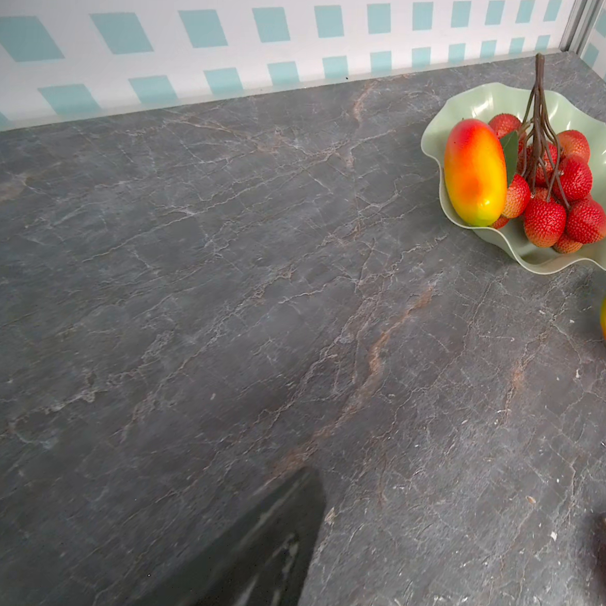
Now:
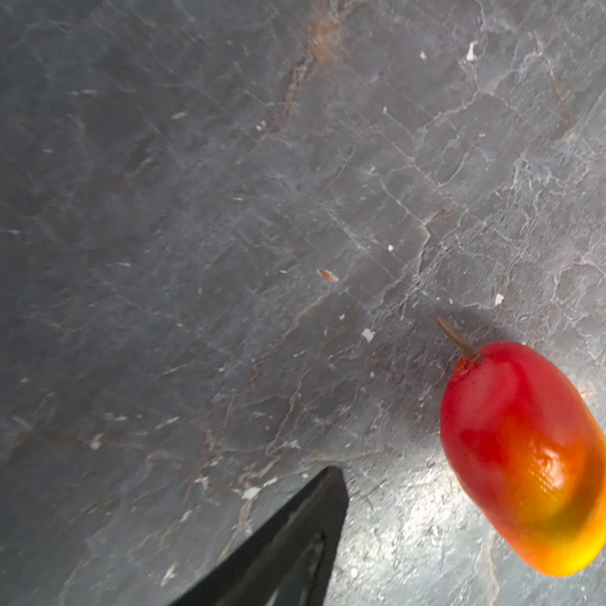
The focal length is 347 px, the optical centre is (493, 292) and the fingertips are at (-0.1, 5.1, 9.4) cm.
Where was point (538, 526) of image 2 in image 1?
out of view
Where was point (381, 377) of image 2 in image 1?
[564, 564]
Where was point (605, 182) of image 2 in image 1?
out of view
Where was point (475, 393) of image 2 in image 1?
out of view
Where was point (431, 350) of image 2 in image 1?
[587, 544]
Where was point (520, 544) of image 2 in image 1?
out of view
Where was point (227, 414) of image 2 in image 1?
[490, 594]
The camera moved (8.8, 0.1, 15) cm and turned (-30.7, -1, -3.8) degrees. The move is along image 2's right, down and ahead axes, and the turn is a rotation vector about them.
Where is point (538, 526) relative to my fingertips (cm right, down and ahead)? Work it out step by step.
Match in image 1: out of view, so can't triangulate
Depth ≈ 10.3 cm
Right of the camera ≈ 1.3 cm
Down from the camera ≈ 6.5 cm
From the fingertips = (right, down, depth) - fingertips = (1.3, 6.5, 10.3) - (-0.1, 5.1, 9.4) = (1.4, 1.4, 0.9) cm
Would the fingertips close on that exact spot? maybe
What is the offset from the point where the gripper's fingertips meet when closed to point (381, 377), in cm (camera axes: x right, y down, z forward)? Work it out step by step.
Match in image 1: (564, 564)
Lens distortion: small
Corrected for the turn = (564, 564) rotated by (30.7, 1, 3.8) degrees = (546, 341)
Disparity in x = 546 - 381 = 165 px
Pixels from centre = 546 - 493 = 53 px
Depth = (focal length × move right - pixels from centre × move ahead) / disparity = (347 × 8.8 - 53 × 15) / 165 = (3053.6 - 795) / 165 = 2258.6 / 165 = 13.7 cm
Right of the camera ≈ -4.4 cm
Down from the camera ≈ 3.1 cm
From the fingertips = (right, down, depth) - fingertips = (-4.4, 3.1, 13.7) - (-0.1, 5.1, 9.4) = (-4.3, -2.0, 4.3) cm
Would the fingertips close on that exact spot? no
